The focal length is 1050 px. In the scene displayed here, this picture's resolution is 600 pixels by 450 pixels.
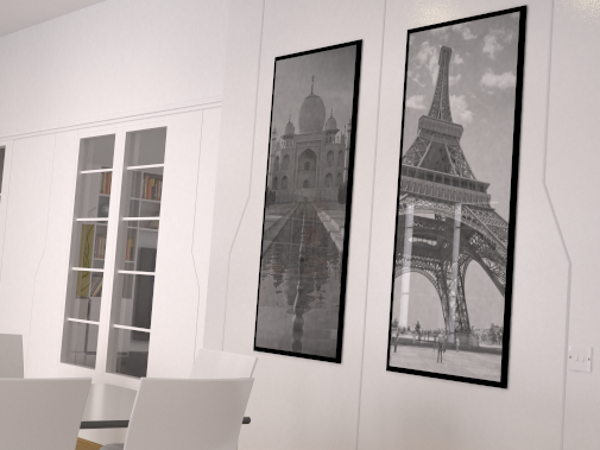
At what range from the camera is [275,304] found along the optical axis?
616cm

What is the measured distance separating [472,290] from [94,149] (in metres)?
4.46

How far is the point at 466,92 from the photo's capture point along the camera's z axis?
513 cm

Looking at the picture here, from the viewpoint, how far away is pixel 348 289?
5.70m

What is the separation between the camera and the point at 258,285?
6317mm

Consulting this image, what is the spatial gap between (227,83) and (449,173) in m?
2.12

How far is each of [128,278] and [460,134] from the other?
3.58 meters

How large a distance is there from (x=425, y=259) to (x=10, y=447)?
252cm

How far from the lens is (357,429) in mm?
5550

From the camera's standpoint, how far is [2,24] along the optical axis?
31.7ft

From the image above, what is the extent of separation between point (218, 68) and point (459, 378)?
3113mm

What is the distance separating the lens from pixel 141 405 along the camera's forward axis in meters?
3.60

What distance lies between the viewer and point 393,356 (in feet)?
17.6

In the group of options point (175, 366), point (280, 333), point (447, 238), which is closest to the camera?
point (447, 238)

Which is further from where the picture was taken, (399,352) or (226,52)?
(226,52)

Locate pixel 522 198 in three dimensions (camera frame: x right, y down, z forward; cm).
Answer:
(102, -12, 483)

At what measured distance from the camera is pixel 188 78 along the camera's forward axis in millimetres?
7476

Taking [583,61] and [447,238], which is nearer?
[583,61]

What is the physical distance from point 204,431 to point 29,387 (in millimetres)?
737

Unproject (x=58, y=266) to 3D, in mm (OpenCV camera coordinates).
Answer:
(-2005, 345, 8767)

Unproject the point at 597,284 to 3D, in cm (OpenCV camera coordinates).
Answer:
(126, 25, 448)

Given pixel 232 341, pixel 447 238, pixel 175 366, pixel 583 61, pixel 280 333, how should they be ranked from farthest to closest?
pixel 175 366, pixel 232 341, pixel 280 333, pixel 447 238, pixel 583 61

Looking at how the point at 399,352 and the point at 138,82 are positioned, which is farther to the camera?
the point at 138,82
